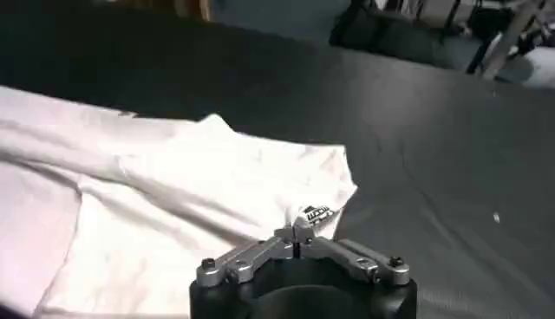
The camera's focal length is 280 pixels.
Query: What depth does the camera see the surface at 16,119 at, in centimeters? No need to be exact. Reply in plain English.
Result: Roughly 32 centimeters from the viewpoint.
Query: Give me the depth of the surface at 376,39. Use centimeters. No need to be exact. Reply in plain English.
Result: That's 136 centimeters.
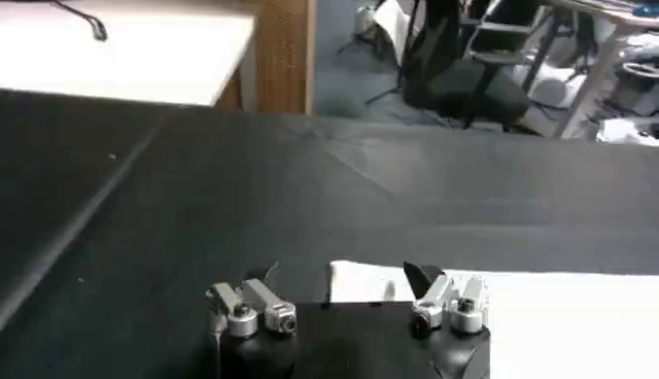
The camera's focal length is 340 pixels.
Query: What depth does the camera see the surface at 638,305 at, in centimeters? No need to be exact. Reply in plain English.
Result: Roughly 24 centimeters from the viewpoint.
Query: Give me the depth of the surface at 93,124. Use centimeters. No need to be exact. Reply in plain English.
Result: That's 35 centimeters.
